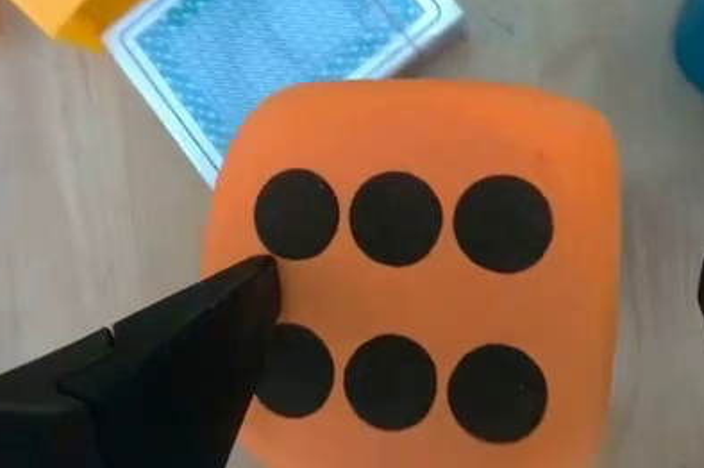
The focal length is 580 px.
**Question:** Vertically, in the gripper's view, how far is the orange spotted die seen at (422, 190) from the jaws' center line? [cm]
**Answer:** 2.2 up

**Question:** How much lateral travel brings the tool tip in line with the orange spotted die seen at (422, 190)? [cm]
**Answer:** 1.2 left

